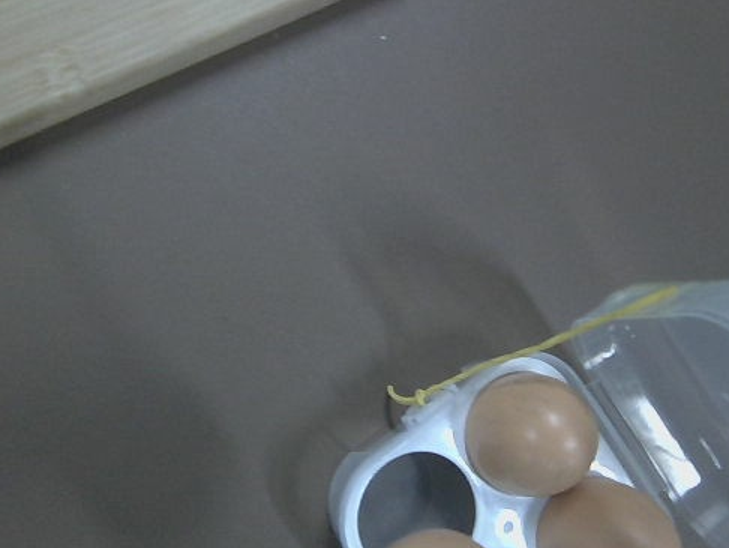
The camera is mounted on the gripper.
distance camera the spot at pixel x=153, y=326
~25.5 cm
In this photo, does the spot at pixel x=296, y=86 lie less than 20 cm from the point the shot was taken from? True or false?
False
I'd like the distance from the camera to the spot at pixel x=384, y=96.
~28.8 cm
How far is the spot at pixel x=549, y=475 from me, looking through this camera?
~22.4 cm
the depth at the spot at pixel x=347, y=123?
~28.3 cm
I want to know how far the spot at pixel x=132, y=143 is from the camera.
~26.3 cm
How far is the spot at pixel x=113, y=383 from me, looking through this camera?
~25.0 cm
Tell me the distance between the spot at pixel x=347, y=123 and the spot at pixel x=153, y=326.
~10.9 cm
